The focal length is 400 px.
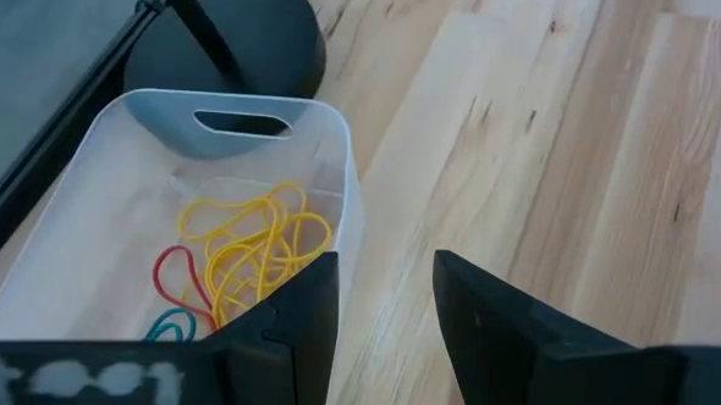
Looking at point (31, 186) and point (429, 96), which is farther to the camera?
point (31, 186)

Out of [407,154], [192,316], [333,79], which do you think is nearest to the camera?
[192,316]

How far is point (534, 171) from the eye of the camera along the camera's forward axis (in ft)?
0.752

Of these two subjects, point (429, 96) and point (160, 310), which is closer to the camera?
point (160, 310)

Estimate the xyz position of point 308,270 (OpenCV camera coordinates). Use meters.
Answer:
(-0.012, 0.016, 0.091)

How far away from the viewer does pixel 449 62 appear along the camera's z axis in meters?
0.272

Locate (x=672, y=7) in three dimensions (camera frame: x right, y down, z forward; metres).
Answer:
(0.202, -0.126, 0.256)

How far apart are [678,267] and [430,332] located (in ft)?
0.412

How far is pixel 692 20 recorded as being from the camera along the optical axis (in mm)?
250

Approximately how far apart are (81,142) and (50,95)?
1860 millimetres

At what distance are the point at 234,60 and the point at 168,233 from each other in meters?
0.128

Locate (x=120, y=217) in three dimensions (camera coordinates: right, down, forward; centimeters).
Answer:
(-16.7, 1.1, 27.1)

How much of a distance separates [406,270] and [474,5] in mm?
204

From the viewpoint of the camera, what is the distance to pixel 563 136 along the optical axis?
235mm

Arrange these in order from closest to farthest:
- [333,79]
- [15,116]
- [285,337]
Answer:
1. [285,337]
2. [333,79]
3. [15,116]

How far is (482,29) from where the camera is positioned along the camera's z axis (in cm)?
27.8

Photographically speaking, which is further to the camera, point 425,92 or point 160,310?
point 425,92

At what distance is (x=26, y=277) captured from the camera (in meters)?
0.266

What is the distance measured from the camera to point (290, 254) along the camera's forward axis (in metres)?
0.226

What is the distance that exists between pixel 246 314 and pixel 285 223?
0.548 feet

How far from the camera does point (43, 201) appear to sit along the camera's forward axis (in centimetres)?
29.1

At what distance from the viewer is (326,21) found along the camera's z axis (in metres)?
0.311

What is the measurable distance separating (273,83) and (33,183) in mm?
200
